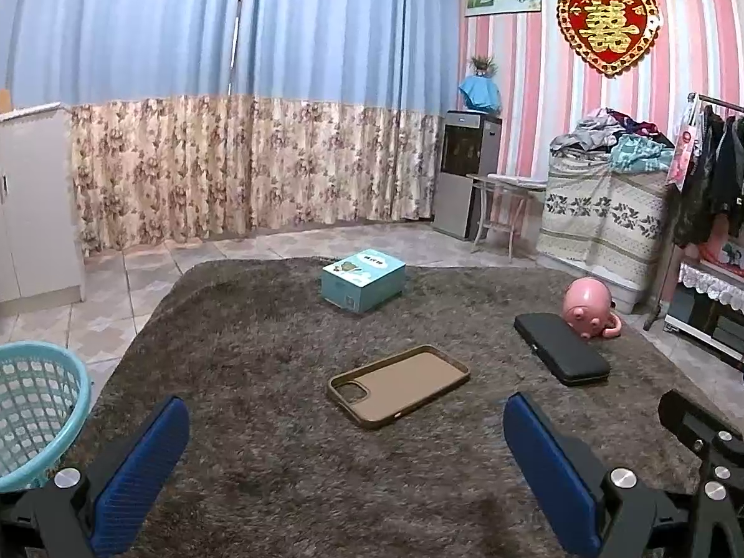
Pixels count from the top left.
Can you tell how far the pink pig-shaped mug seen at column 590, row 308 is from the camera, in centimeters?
Roughly 46.7 cm from the viewpoint.
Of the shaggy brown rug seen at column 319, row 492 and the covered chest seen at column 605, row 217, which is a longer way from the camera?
That would be the covered chest.
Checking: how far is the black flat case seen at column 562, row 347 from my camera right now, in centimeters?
That's 43.1 cm.
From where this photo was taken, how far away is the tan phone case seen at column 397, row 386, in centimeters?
Maybe 37.9 cm.
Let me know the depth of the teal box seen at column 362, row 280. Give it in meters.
It's roughly 0.508 m from the lens.
